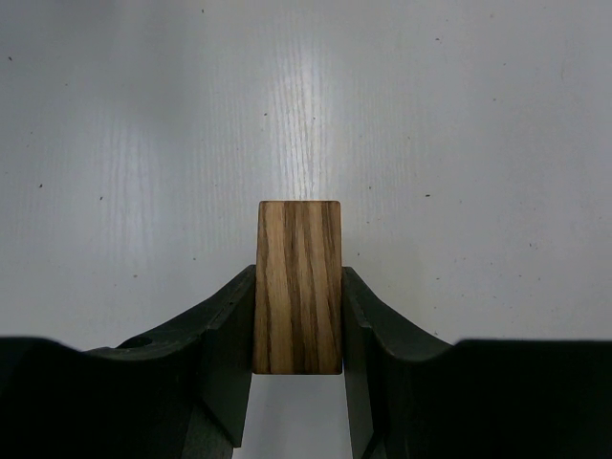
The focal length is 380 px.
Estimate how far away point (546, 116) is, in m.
0.232
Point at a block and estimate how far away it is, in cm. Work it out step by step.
Position in the image: (298, 273)
Edges: (297, 201), (297, 373)
Size in the image = 373 - 201 = 172 px
Real size ≈ 5.9 cm
Distance = focal length * real size / size in the image = 380 * 5.9 / 172 = 13.0 cm
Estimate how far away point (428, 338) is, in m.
0.080
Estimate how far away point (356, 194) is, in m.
0.227
